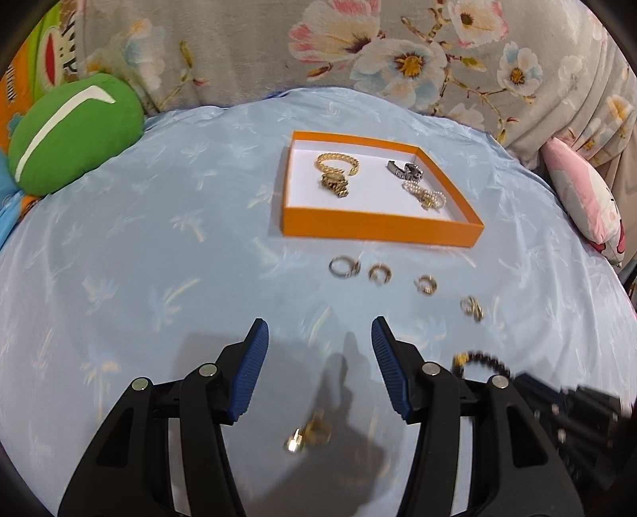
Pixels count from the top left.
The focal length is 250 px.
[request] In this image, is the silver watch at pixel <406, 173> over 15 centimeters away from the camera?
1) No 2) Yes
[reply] 2)
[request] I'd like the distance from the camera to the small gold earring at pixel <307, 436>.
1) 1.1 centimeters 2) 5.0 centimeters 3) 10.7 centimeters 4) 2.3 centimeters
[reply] 3)
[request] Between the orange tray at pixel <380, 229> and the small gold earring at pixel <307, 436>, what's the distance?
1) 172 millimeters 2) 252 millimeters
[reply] 1)
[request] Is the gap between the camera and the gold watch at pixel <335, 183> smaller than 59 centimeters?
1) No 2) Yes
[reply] 2)
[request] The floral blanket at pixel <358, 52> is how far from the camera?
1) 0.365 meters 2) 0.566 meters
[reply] 1)
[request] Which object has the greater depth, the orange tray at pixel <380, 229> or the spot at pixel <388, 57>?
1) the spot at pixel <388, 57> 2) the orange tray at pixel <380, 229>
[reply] 1)
